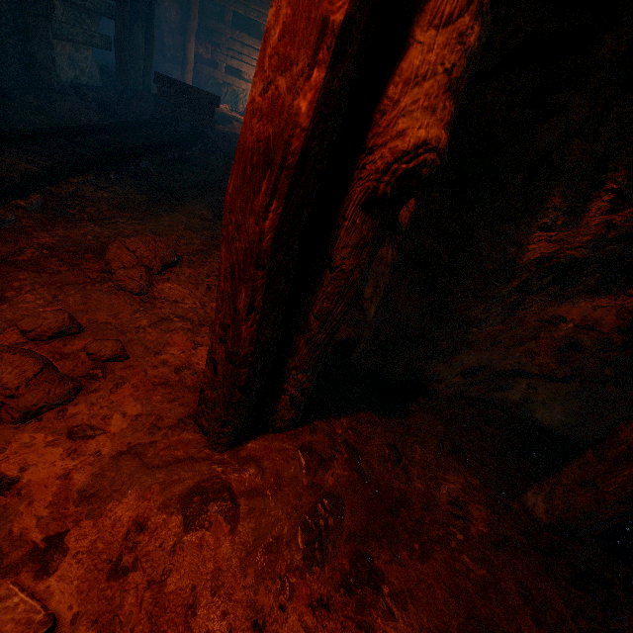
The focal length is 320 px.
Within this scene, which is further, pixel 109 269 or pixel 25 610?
pixel 109 269

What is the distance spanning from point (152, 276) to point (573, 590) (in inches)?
115

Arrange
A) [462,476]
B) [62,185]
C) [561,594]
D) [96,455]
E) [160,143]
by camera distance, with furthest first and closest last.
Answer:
[160,143] → [62,185] → [462,476] → [561,594] → [96,455]

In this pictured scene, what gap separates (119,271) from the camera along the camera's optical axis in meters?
2.08

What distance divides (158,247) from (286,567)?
6.70 feet

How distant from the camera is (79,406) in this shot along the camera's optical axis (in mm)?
1490

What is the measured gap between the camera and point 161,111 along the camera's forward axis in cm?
611

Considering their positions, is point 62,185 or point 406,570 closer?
point 406,570

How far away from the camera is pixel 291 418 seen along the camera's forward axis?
155 centimetres

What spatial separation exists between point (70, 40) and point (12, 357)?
712cm

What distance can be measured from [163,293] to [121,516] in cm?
138

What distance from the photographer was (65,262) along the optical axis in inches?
83.4

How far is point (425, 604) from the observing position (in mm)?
1295

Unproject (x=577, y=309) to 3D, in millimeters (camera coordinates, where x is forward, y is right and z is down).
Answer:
(2074, 1708, -49)

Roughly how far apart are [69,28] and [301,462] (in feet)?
26.3

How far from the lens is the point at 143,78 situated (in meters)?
8.25

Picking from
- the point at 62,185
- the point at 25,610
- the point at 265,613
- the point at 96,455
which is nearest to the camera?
the point at 25,610

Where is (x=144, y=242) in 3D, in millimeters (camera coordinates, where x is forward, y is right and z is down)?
(2178, -1181, -507)

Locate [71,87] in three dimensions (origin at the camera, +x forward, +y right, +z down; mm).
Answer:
(5781, -4471, -4182)

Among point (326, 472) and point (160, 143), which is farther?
point (160, 143)

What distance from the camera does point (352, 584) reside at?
129 cm

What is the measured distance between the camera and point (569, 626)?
4.36 ft

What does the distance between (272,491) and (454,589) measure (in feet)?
2.91
